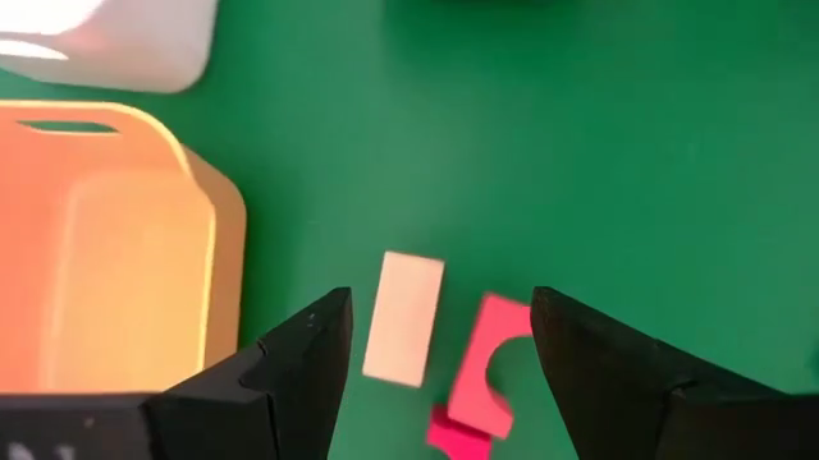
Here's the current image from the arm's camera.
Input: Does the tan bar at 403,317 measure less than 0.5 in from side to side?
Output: no
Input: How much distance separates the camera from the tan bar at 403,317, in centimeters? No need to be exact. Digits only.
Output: 21
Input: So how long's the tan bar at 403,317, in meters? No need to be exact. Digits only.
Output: 0.07
